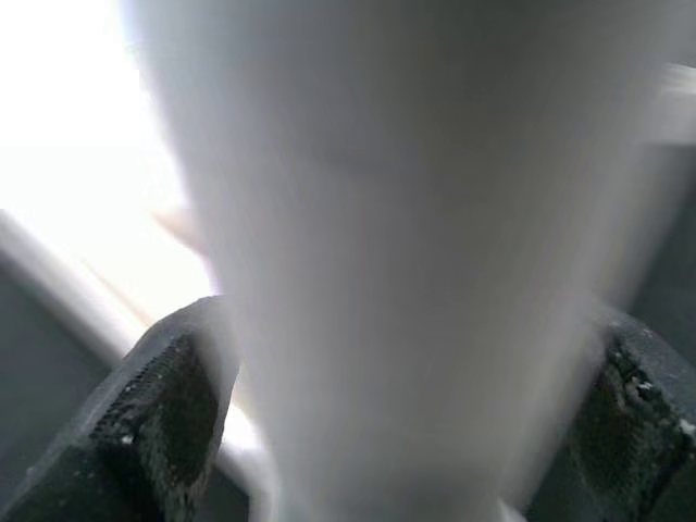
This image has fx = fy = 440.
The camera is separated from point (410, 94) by 40 mm.
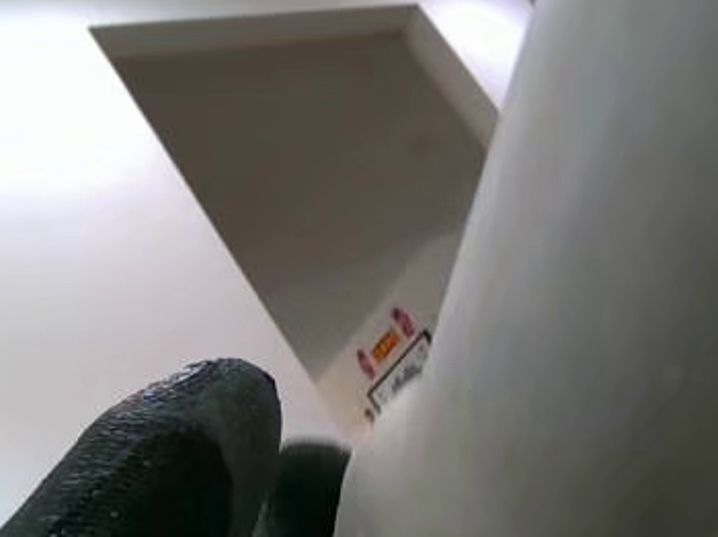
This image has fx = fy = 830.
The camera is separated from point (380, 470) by 82 mm.
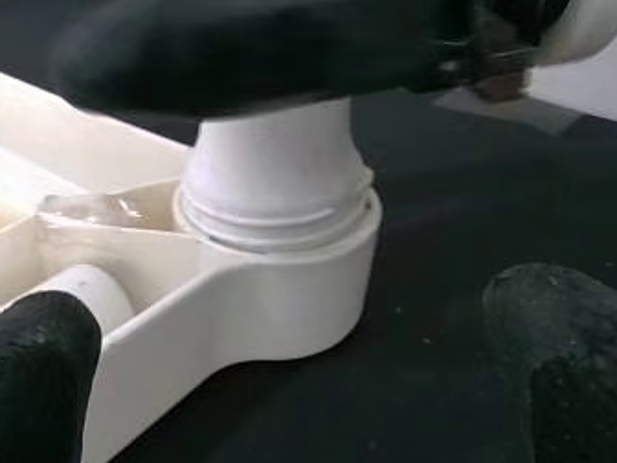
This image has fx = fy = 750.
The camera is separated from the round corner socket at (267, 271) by 209 mm.
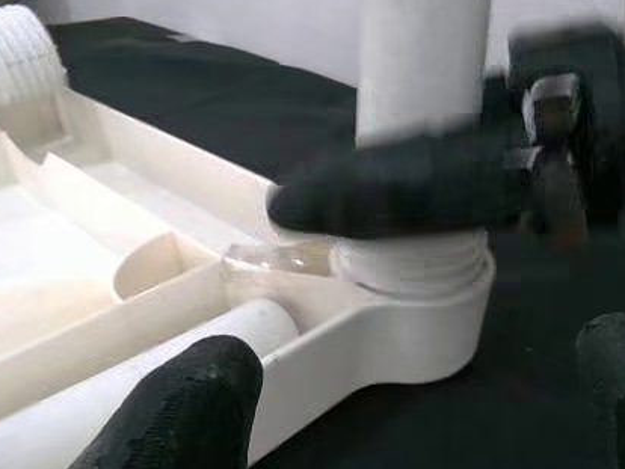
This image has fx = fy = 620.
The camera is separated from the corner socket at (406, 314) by 217 mm.
